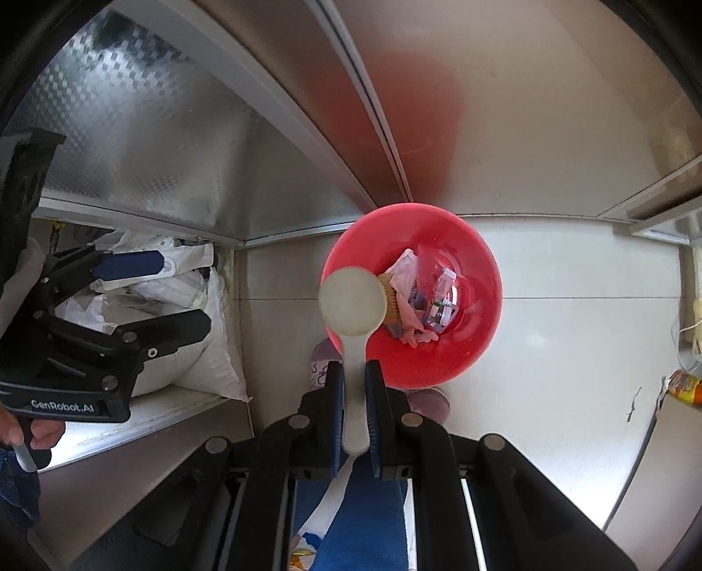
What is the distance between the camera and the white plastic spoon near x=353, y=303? 11.1 cm
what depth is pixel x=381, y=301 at 11.1 cm
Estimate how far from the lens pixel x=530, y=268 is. 43.9 cm
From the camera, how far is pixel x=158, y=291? 43.0 cm
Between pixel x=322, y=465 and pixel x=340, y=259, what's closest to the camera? Pixel x=322, y=465
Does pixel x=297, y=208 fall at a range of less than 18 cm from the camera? No
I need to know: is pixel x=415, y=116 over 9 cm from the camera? Yes
